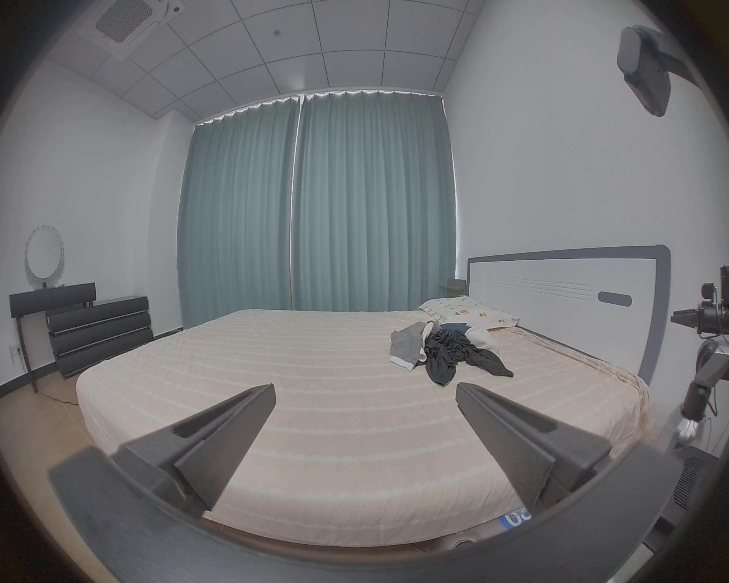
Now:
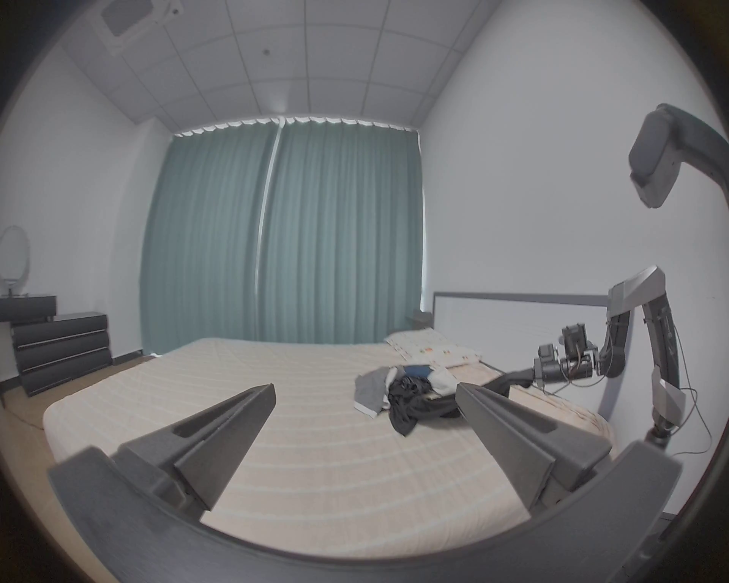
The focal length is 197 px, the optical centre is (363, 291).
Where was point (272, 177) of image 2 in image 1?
[299, 153]
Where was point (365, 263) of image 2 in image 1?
[397, 231]
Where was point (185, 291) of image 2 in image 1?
[222, 269]
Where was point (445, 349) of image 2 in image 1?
[481, 312]
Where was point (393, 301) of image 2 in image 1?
[427, 269]
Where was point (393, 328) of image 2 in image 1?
[427, 297]
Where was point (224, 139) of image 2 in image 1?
[246, 122]
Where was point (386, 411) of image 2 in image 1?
[423, 364]
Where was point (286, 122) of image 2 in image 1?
[306, 98]
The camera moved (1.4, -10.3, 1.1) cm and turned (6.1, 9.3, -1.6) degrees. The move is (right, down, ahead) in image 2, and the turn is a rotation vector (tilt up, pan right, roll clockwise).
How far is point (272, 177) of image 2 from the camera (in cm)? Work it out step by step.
In image 1: (299, 153)
Lens distortion: too large to triangulate
Estimated depth ~ 181.3 cm
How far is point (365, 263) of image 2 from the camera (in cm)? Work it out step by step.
In image 1: (397, 231)
Lens distortion: small
With the camera's turn undone = (397, 231) rotated by (-6.1, -9.3, 1.6) degrees = (366, 255)
Parallax in y = 255 - 263 = -8 px, too small to triangulate
Estimated depth ~ 198.1 cm
